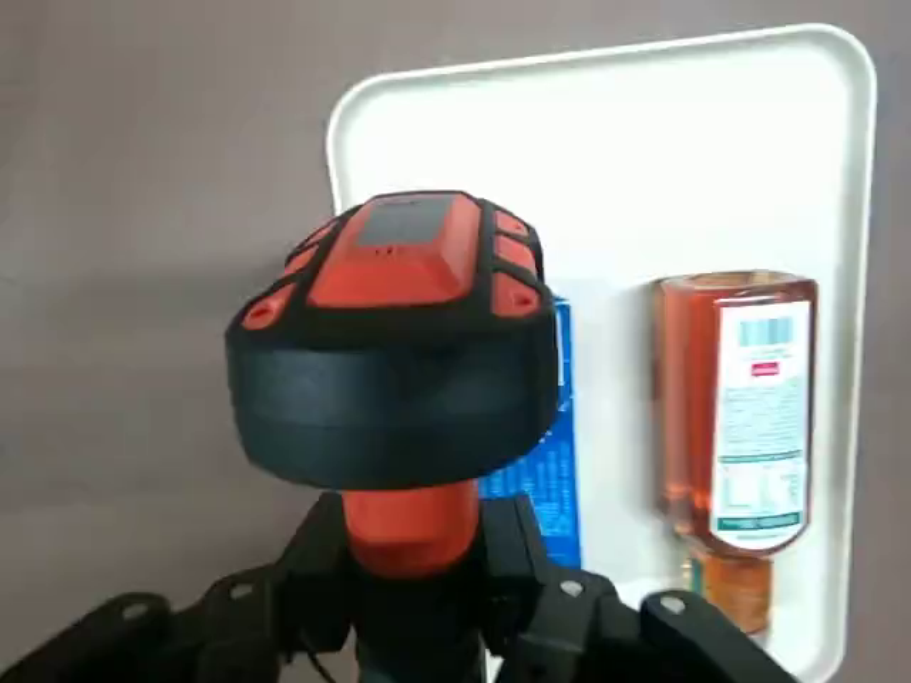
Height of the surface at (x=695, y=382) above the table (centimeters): 4.9
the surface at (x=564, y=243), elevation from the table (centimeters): 0.0
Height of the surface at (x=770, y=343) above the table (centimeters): 6.1
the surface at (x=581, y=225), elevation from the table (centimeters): 0.0
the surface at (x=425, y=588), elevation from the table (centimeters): 20.0
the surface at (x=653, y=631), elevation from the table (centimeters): 21.6
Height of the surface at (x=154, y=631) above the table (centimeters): 21.9
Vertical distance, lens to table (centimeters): 29.6
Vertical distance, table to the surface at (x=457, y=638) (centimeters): 19.9
